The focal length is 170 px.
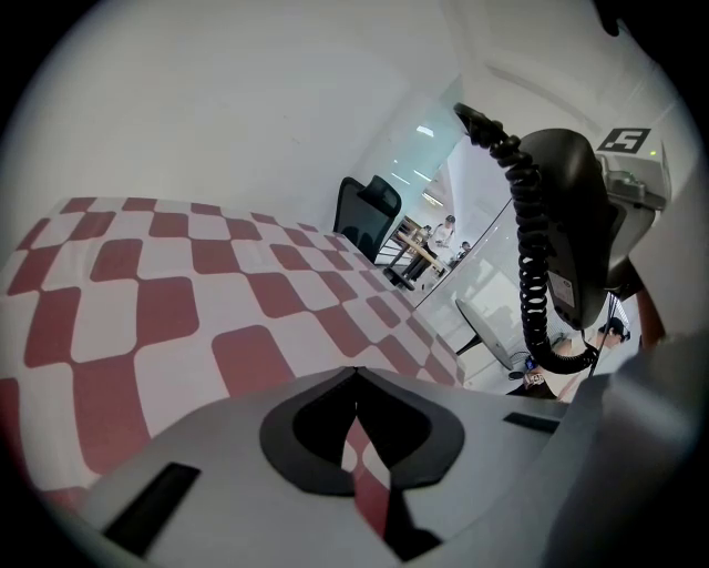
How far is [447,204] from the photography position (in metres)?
2.824

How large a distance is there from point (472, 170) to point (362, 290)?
2.781 m

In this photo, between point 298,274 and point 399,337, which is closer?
point 298,274

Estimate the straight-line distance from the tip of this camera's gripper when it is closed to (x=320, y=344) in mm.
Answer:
108

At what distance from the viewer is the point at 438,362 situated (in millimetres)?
324

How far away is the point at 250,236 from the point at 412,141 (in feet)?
5.258

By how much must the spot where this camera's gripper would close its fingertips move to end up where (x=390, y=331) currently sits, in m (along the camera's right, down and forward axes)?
(0.064, 0.036, 0.206)

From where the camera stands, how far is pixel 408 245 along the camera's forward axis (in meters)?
2.686

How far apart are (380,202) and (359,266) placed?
0.768 meters

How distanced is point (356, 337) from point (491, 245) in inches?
77.90

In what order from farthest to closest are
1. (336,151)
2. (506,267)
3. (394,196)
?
(506,267) → (394,196) → (336,151)

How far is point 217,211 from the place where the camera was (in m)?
0.280

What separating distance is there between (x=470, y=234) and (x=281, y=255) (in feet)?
10.384

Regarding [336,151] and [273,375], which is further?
[336,151]

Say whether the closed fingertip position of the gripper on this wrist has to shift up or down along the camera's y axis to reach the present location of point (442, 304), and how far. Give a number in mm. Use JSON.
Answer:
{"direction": "down", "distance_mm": 175}

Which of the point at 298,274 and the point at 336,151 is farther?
the point at 336,151

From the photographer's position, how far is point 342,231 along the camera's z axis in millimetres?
1029

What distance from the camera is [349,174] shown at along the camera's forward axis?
1.091 metres

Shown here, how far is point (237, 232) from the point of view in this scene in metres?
0.272

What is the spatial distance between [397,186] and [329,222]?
2.558 feet

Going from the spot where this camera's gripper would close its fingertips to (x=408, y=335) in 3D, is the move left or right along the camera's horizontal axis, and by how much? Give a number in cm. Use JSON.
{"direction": "right", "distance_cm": 10.9}

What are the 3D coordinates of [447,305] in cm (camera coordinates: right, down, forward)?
(110.8, 23.9, 183.2)

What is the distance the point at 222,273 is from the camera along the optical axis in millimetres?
191

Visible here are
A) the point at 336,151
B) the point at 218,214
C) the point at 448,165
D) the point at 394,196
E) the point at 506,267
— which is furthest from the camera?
the point at 448,165

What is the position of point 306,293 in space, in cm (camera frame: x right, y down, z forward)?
(-7.6, 1.3, 26.3)

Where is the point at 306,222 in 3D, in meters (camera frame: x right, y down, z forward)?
(-0.348, -0.465, 1.165)

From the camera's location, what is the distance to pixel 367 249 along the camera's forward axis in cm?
121.8
